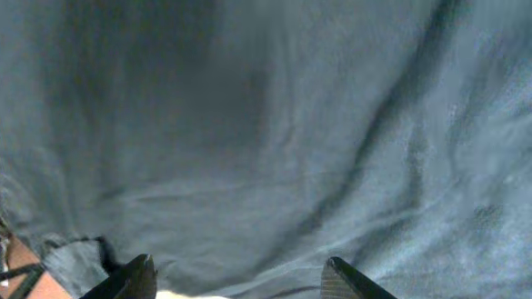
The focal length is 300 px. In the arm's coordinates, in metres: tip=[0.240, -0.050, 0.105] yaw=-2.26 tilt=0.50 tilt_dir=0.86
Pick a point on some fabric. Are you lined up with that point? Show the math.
Fabric: pixel (255, 136)
Going straight down, the gripper lands at: (327, 151)
Offset right in the image: about -0.052 m
Offset up in the image: about 0.001 m
Image right, in the arm's axes = (cos(yaw), sin(yaw)) = (cos(-2.26), sin(-2.26)) = (-0.636, -0.772)
Image up, in the arm's axes = (-sin(yaw), cos(yaw)) = (0.772, -0.636)
Move = offset right * image right + offset up * image up = -0.052 * (-0.636, -0.772) + 0.001 * (0.772, -0.636) = (0.034, 0.040) m
Target = tip + move = (0.240, -0.050) + (0.034, 0.040) = (0.274, -0.010) m
Length of the move = sqrt(0.034^2 + 0.040^2) = 0.052 m
Lined up (within 0.02 m)? 0.052 >= 0.02, so no
